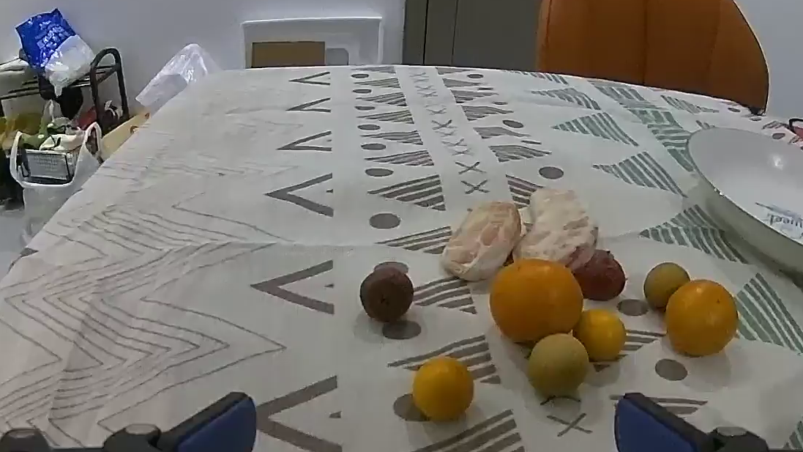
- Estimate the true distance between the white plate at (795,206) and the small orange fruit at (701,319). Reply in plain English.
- 9.8 in
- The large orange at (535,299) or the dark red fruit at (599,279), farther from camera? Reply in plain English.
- The dark red fruit is the more distant one.
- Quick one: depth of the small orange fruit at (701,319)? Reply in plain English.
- I'd estimate 9.6 in.
